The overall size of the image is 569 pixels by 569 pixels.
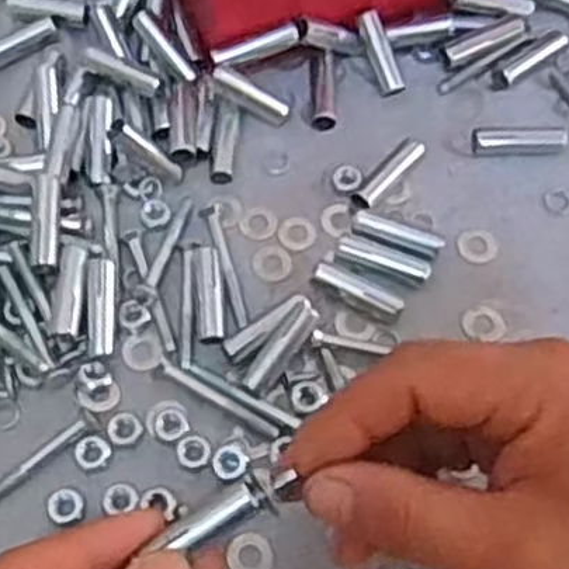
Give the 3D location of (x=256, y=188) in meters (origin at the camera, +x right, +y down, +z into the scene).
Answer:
(-0.013, -0.042, 0.434)

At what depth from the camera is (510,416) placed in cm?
27.8

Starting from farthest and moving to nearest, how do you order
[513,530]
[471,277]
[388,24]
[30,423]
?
1. [388,24]
2. [471,277]
3. [30,423]
4. [513,530]

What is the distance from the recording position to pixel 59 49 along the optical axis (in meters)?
0.46

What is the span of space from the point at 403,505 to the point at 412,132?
0.21 meters

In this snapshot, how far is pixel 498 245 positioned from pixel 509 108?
0.07m

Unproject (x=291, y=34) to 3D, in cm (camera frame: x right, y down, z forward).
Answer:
(0.3, -11.1, 43.7)

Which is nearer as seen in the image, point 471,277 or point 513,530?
point 513,530

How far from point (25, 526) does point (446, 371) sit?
175mm

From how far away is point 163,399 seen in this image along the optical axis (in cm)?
38.5

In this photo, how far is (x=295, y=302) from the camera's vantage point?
39.3 cm

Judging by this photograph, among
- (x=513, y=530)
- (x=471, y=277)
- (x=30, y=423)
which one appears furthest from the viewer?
(x=471, y=277)

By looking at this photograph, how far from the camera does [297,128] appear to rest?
1.470 ft

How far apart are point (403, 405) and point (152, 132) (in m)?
0.20

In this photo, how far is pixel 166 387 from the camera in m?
0.39

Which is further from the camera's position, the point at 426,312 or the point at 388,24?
the point at 388,24

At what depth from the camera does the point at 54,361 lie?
38.4 centimetres

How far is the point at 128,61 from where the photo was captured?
0.45 m

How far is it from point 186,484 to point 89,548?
7.8cm

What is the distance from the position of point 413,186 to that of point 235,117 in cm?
8.5

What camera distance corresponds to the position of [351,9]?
45.6cm

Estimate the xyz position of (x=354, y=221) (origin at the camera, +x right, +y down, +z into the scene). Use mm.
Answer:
(29, -27, 421)
